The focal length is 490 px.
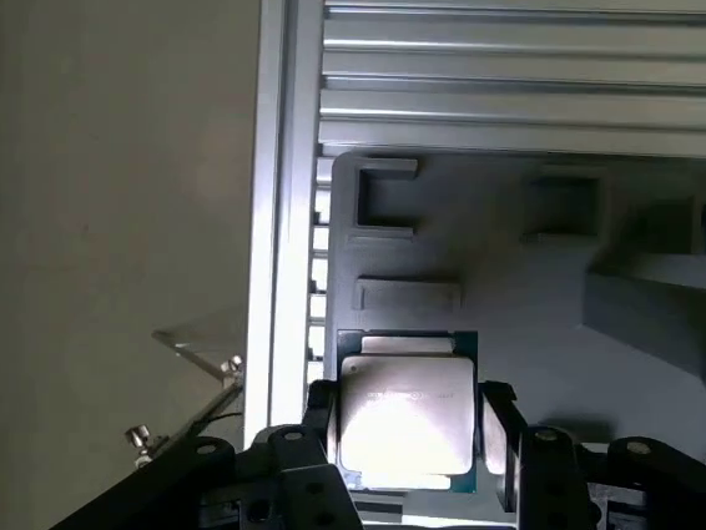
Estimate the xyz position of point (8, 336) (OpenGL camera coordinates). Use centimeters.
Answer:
(-84.1, -17.3, -121.3)

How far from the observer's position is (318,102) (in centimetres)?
28.3

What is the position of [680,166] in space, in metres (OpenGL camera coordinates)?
(0.179, 0.054, -0.261)

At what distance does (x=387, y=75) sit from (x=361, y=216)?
3.53 inches

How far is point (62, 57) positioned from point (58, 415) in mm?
863

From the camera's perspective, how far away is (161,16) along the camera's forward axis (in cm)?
115.1

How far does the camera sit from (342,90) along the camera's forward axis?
28.2 cm

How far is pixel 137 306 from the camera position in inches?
46.14

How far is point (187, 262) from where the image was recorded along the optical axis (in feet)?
3.79

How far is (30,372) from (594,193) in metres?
1.36

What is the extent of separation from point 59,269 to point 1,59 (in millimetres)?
532

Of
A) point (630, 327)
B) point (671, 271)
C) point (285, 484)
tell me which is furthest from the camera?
point (671, 271)

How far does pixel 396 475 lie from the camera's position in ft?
0.46

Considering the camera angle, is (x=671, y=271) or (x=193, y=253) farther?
(x=193, y=253)

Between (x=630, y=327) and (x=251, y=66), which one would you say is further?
(x=251, y=66)

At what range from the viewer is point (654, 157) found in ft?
0.87

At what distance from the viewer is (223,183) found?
114.4cm

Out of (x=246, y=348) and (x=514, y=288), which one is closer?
(x=514, y=288)

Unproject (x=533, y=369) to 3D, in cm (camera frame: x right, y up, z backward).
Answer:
(10.0, -5.8, -27.0)

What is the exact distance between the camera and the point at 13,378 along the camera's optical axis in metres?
1.21

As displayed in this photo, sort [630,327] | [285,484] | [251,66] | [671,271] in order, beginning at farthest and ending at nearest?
[251,66] → [671,271] → [630,327] → [285,484]

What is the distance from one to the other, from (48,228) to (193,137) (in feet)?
1.39

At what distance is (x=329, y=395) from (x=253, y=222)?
171 millimetres
